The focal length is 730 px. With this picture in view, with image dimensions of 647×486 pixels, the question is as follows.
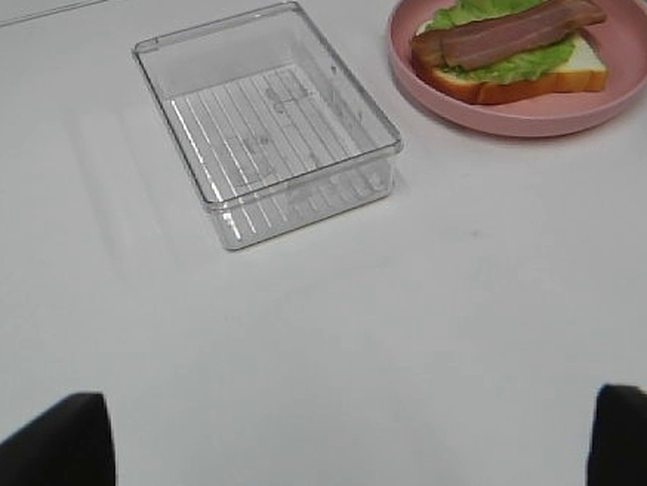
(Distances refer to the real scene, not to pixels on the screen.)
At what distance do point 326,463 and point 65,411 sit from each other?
0.286 meters

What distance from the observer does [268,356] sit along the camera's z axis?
0.422 metres

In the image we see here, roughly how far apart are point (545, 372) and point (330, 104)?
268 millimetres

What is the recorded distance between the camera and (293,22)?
0.574 metres

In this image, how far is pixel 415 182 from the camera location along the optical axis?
0.509m

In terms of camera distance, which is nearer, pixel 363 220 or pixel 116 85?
pixel 363 220

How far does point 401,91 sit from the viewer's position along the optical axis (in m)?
0.578

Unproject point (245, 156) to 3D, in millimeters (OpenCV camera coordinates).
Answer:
(-57, -63, 536)

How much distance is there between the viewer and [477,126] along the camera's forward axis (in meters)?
0.527

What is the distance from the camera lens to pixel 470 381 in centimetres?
40.3

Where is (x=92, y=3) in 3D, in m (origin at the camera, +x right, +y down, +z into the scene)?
(-0.211, -0.219, 0.683)

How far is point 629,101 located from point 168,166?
335 mm

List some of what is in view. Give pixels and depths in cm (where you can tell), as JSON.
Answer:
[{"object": "clear tray", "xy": [267, 122]}, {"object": "pink plate", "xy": [632, 73], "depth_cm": 55.1}]

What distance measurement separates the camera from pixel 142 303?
0.453m

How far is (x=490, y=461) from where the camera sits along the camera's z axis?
37.2 centimetres

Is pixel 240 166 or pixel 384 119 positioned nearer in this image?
pixel 384 119

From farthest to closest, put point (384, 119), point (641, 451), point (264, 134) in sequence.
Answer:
point (264, 134) > point (384, 119) > point (641, 451)

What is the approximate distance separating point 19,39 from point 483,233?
17.35 inches
